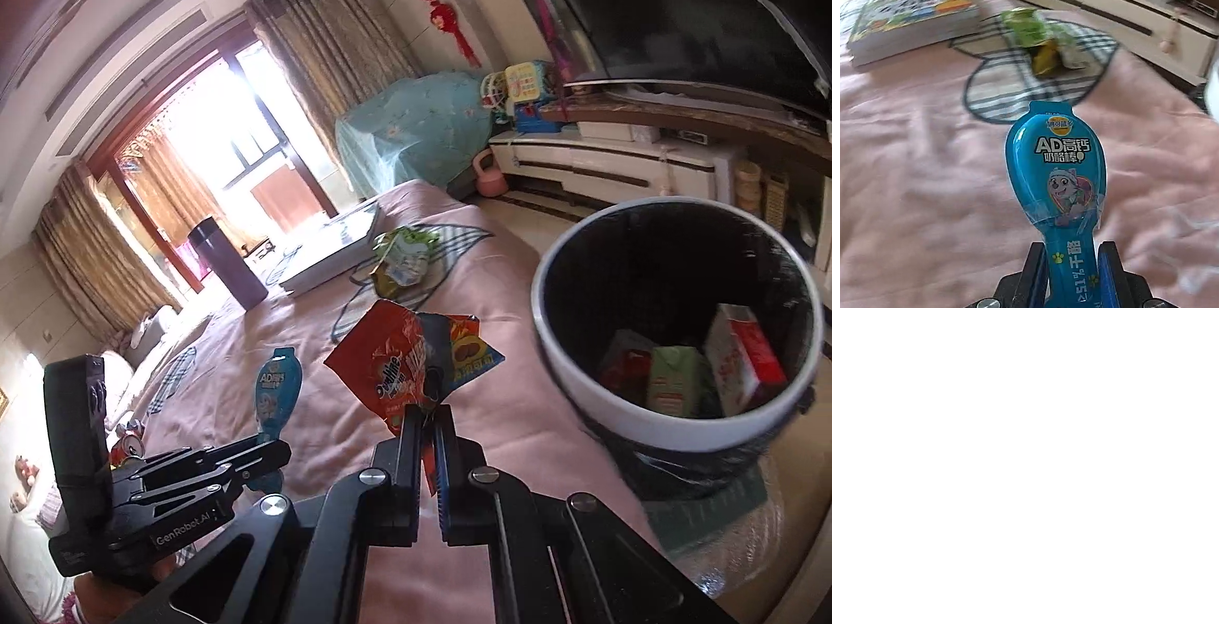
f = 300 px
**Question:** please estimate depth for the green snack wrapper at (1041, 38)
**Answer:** 0.26 meters

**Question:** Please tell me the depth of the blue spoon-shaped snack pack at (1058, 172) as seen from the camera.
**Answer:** 0.12 meters

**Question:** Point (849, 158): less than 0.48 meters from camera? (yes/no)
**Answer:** yes

